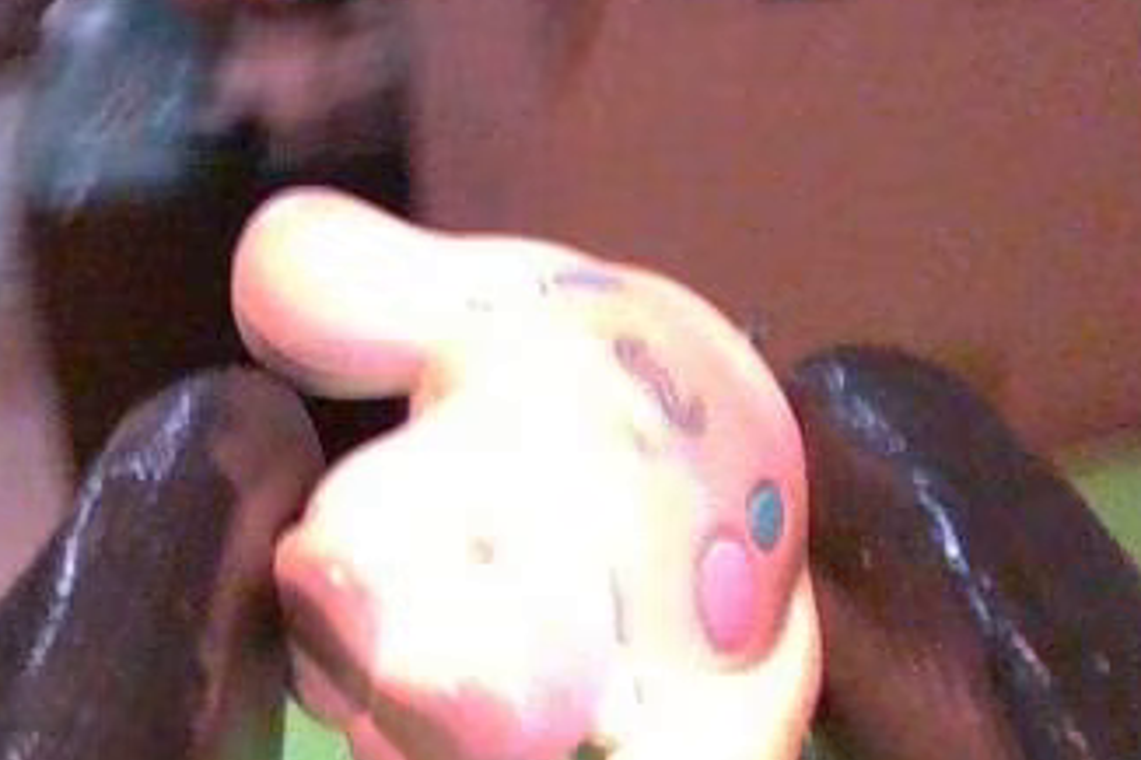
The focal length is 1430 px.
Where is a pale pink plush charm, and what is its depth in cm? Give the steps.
Pixel: (544, 572)
Opposite edges: (287, 619), (803, 539)
Span in the image = √((803 - 287)² + (619 - 539)²) = 522 px
Physical span ≈ 3.1 cm
Depth = focal length × physical span / span in the image = 1430 × 3.1 / 522 = 8.5 cm
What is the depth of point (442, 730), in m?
0.080
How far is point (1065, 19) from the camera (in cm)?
51.8
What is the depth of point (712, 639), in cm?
8.3
